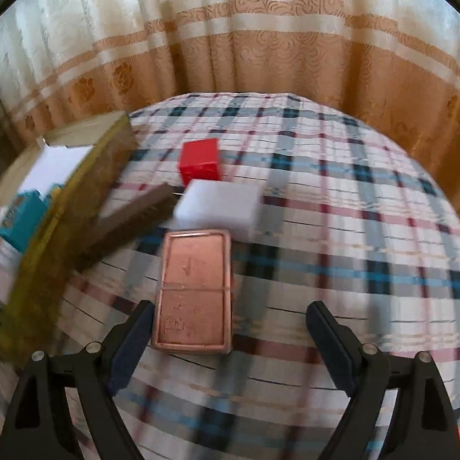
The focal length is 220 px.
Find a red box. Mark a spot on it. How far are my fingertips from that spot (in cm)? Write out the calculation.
Where the fingertips would meet: pixel (231, 303), depth: about 12.9 cm
Red box: pixel (200, 160), depth: about 15.6 cm
Ahead = object depth - fingertip depth = 15.6 - 12.9 = 2.7 cm
Right of the fingertips: about -2.4 cm
Down from the fingertips: about -10.0 cm
Distance = sqrt(ahead^2 + right^2 + down^2) = sqrt(2.7^2 + (-2.4)^2 + (-10.0)^2) = 10.6 cm
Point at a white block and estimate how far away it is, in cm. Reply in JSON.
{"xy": [219, 205], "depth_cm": 13.8}
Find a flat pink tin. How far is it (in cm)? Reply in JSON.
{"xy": [192, 289], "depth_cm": 11.1}
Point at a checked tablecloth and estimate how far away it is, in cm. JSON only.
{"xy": [351, 247], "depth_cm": 13.5}
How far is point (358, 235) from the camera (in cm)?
13.9
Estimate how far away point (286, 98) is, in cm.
25.9
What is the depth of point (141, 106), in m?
0.426
